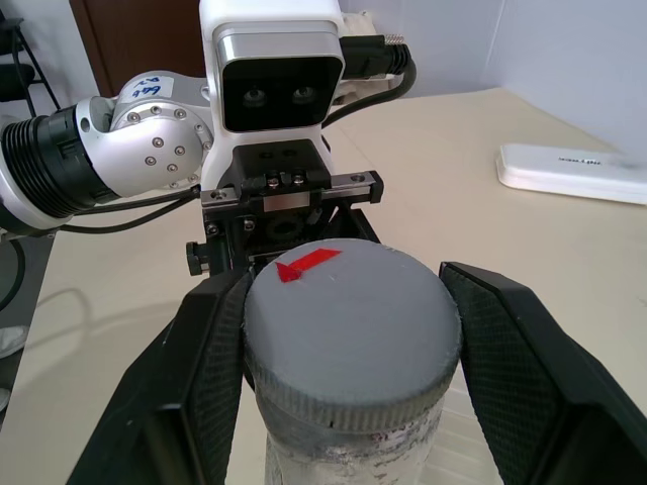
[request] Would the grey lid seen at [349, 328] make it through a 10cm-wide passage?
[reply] Yes.
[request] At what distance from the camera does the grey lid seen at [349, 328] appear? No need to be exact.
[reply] 8cm.
